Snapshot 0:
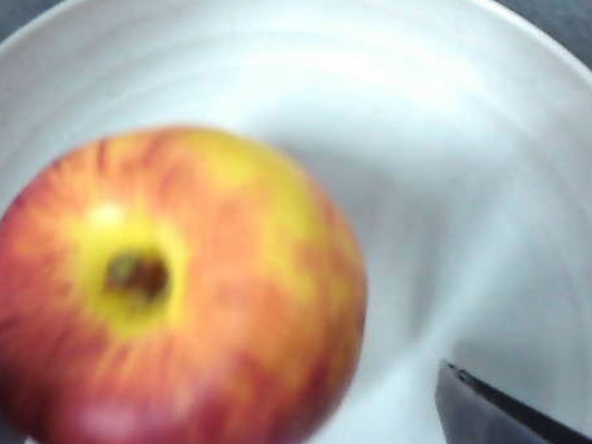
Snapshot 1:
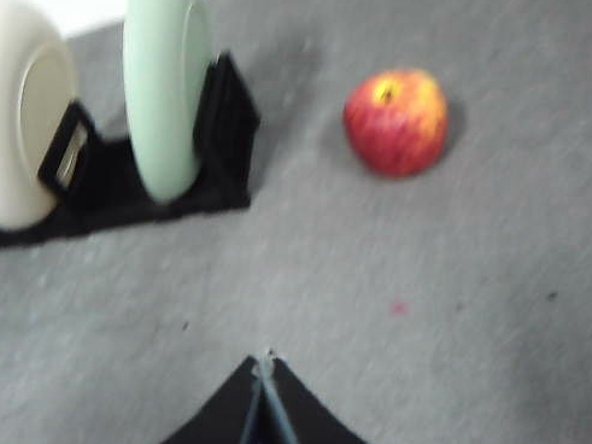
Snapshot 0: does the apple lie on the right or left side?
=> Left
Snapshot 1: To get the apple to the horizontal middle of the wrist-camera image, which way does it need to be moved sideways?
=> Left
